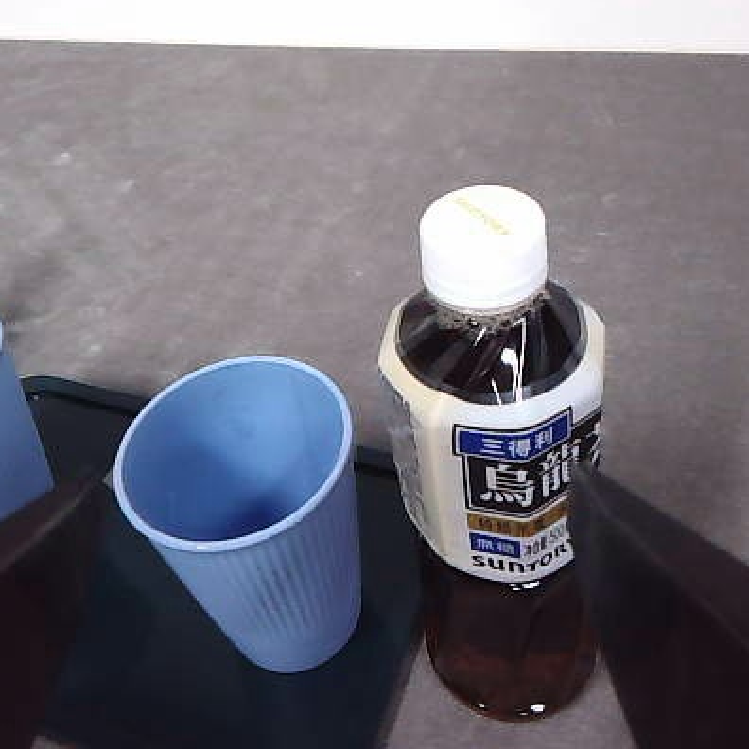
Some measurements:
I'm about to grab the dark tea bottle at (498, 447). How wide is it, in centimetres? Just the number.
5.6
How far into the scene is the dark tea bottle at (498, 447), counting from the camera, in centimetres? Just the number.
21.4
